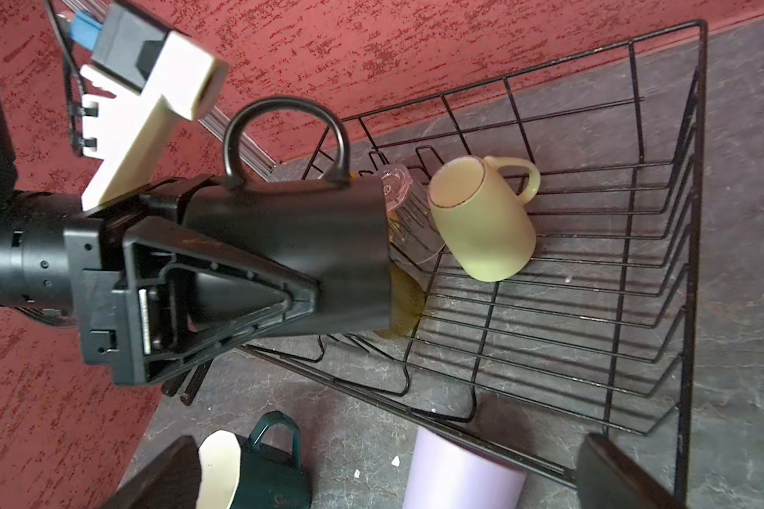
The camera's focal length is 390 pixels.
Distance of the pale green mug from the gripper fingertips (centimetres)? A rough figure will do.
That's about 27 centimeters.

